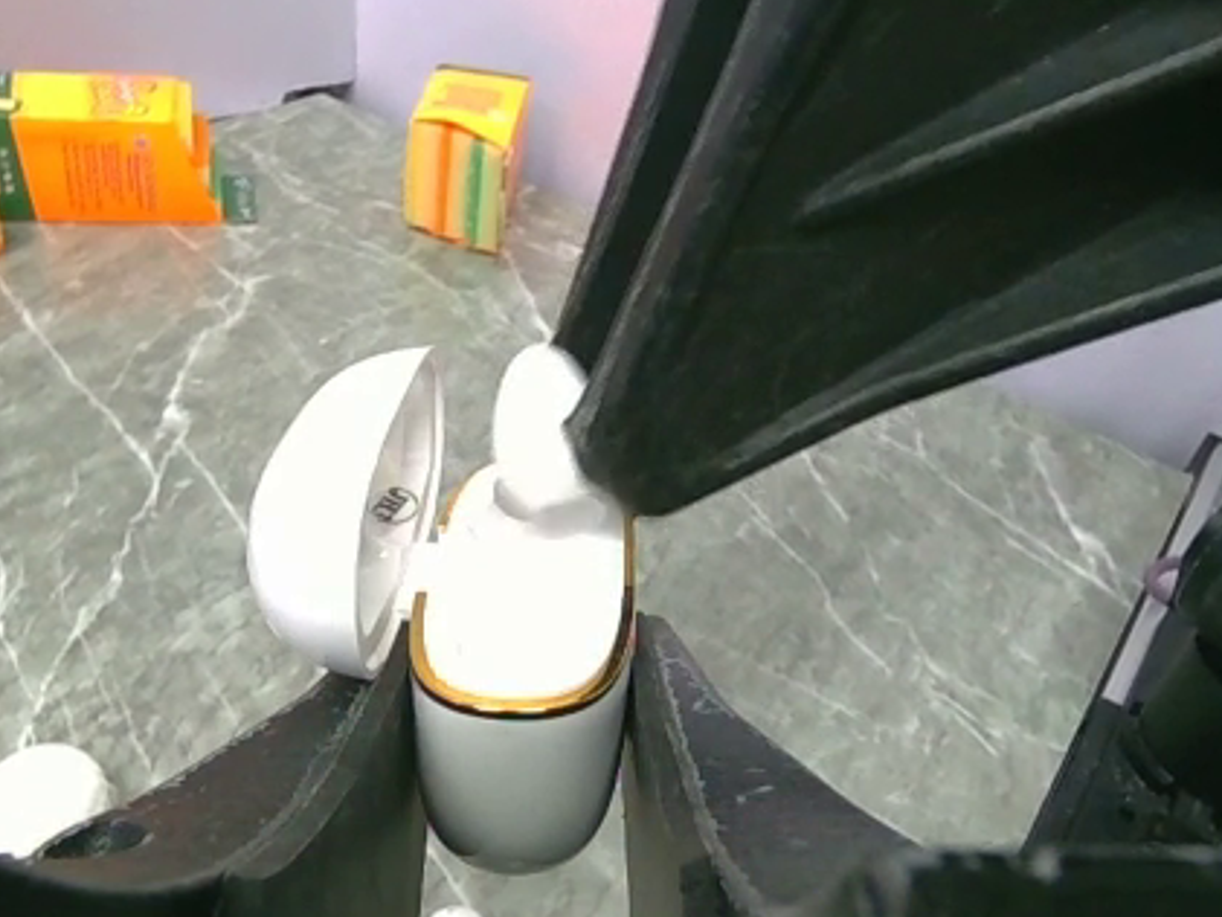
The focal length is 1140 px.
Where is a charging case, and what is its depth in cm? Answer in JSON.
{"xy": [512, 607], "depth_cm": 11.7}
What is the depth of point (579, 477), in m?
0.13
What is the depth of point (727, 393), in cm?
12.2
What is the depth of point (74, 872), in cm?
6.4
